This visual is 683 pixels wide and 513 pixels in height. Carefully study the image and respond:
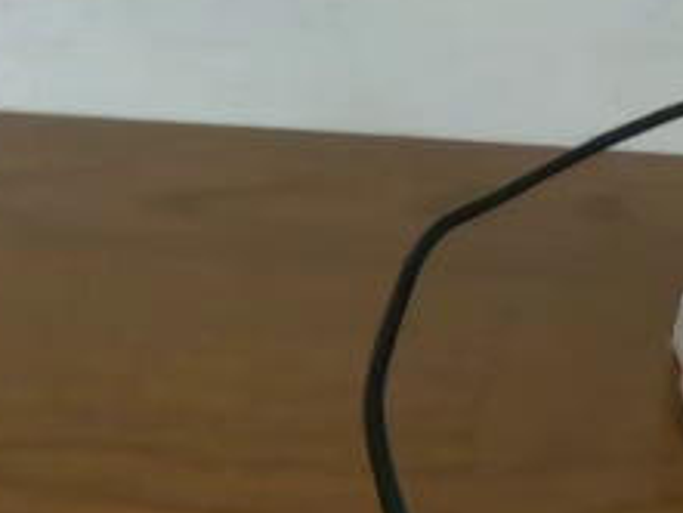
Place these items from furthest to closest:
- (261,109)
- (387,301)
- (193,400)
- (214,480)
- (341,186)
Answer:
(261,109)
(341,186)
(387,301)
(193,400)
(214,480)

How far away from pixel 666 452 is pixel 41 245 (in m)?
0.32

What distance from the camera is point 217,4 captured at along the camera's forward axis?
598 millimetres

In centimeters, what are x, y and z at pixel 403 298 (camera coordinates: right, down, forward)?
(3.0, 1.9, 46.2)

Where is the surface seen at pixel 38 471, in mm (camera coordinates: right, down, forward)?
(-105, 77, 373)

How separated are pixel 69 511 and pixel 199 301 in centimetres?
13.9

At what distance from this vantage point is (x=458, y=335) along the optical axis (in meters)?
0.44

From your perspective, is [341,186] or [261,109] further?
[261,109]

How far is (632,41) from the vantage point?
0.58m

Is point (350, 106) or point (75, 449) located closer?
point (75, 449)

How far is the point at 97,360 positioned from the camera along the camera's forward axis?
1.421 feet

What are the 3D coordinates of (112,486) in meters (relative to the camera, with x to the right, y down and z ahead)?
(-0.078, 0.080, 0.362)

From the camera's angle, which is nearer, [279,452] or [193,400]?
[279,452]

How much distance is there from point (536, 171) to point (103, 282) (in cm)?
25.2

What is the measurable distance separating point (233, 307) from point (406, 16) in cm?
22.1

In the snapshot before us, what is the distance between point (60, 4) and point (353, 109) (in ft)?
0.58

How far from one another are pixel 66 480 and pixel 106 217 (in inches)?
8.27

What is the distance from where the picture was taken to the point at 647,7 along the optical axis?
573 mm

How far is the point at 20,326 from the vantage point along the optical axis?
457mm

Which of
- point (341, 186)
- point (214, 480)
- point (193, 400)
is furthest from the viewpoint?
point (341, 186)

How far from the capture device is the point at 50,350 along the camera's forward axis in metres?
0.44

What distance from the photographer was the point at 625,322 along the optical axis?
0.45 metres

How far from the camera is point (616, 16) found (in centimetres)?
57.7
